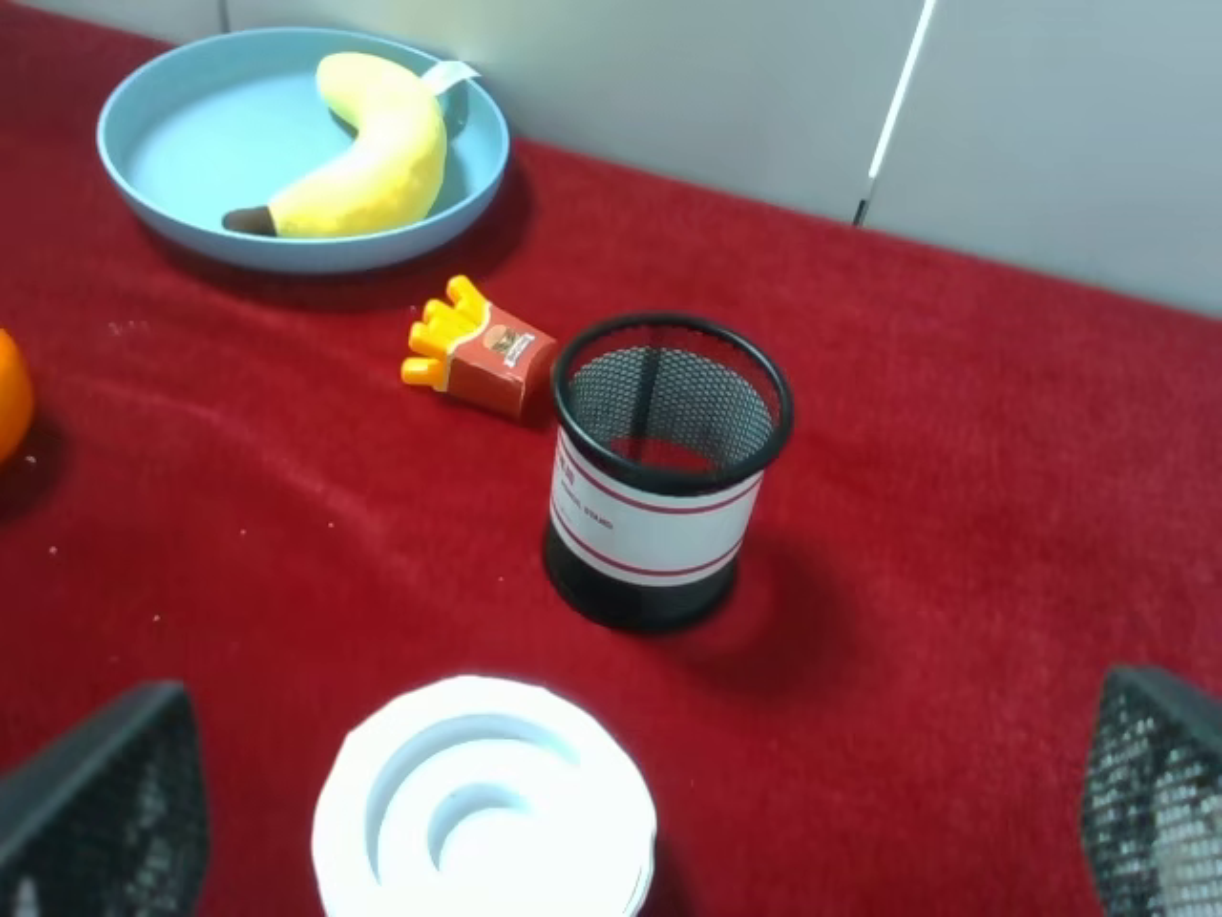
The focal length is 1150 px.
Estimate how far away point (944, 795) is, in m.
0.422
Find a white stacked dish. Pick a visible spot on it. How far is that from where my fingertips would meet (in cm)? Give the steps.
Where the fingertips would meet: pixel (650, 761), depth ≈ 12.0 cm
White stacked dish: pixel (485, 809), depth ≈ 37.7 cm
Ahead = object depth − fingertip depth = 37.7 − 12.0 = 25.7 cm
Right of the fingertips ≈ -4.4 cm
Down from the fingertips ≈ 8.1 cm
Straight-line distance = √(ahead² + right² + down²) = √(25.7² + (-4.4)² + 8.1²) = 27.3 cm
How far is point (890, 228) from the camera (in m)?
0.688
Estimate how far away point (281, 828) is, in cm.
38.3
